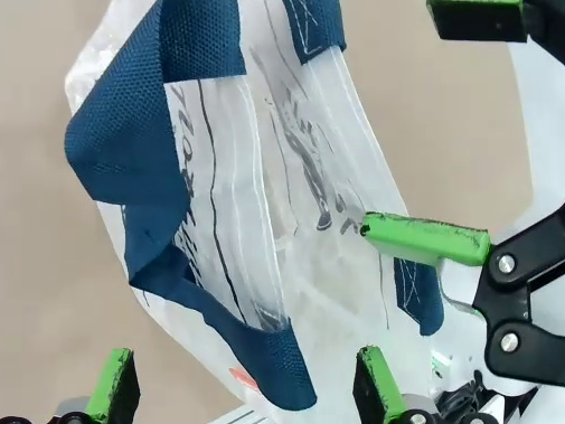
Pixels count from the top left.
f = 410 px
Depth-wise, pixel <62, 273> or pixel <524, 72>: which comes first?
pixel <62, 273>
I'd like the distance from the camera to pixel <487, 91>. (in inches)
23.2
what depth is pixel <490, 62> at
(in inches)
23.1
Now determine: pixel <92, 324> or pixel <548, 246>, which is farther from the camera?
pixel <92, 324>
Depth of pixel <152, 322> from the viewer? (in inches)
15.8
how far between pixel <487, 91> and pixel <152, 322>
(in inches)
23.6
